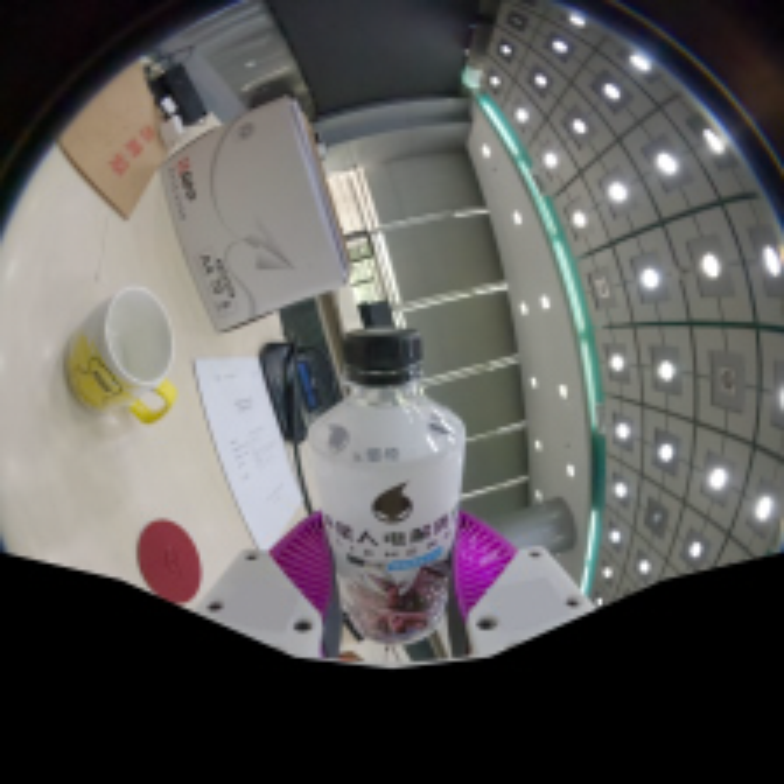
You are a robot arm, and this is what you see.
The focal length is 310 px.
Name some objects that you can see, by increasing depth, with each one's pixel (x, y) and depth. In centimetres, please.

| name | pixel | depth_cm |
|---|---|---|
| red round coaster | [169, 561] | 20.0 |
| white paper box | [250, 204] | 31.6 |
| white paper sheet | [236, 397] | 43.6 |
| black electronic device | [302, 383] | 64.0 |
| black electronic device | [372, 316] | 445.5 |

